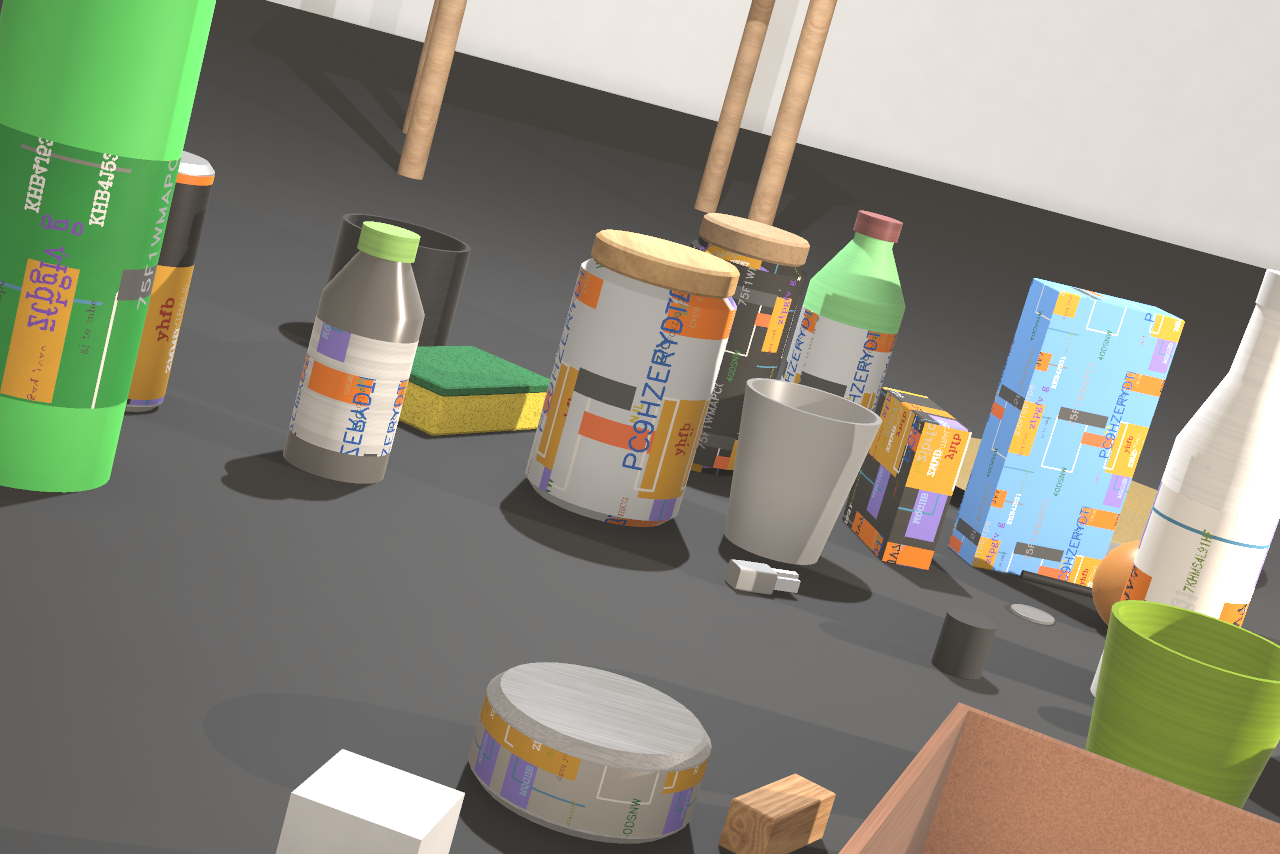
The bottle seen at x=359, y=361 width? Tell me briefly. Close to 0.053 meters.
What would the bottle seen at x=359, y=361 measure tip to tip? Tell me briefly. close to 0.134 meters
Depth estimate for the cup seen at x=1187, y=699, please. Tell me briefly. Estimated at 0.826 meters.
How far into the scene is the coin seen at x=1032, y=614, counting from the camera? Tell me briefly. 1.177 meters.
